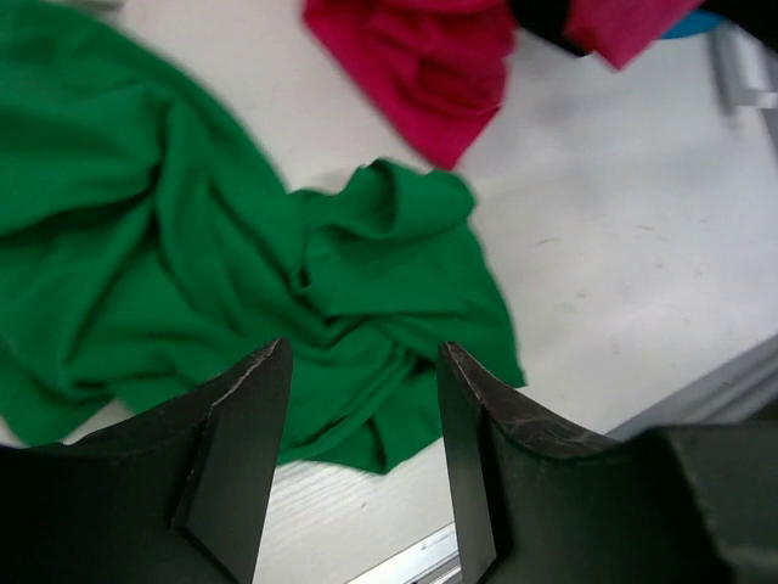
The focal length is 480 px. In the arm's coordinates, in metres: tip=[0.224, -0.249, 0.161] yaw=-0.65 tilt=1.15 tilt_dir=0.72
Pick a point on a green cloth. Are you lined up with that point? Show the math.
Green cloth: at (161, 254)
Where the gripper would land if lowered vertically: (268, 375)
Offset right in the picture: about -0.063 m
Offset up in the picture: about 0.054 m
Picture right, in the arm's axes = (cos(yaw), sin(yaw)) = (cos(-0.65), sin(-0.65)) = (0.796, -0.605)
Picture up, in the arm's axes = (-sin(yaw), cos(yaw)) = (0.605, 0.796)
Move = offset right * picture right + offset up * picture up = -0.063 * (0.796, -0.605) + 0.054 * (0.605, 0.796) = (-0.017, 0.081) m
Target = tip + move = (0.224, -0.249) + (-0.017, 0.081) = (0.207, -0.168) m
Distance to move = sqrt((-0.017)^2 + 0.081^2) = 0.083 m
Lined up (within 0.02 m)? 0.083 >= 0.02, so no
